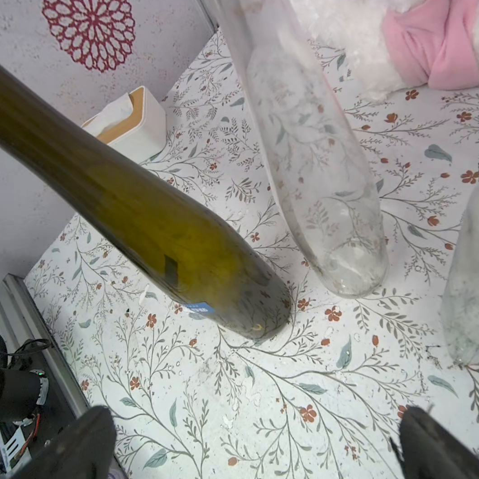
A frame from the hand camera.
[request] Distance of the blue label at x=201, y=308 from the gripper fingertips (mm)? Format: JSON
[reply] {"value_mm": 156}
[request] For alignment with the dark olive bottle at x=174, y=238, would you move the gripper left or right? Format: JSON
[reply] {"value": "left"}
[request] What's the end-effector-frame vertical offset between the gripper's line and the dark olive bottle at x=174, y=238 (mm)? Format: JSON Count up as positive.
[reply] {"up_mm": 5}
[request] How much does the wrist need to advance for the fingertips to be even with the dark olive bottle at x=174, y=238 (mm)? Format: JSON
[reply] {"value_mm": 121}
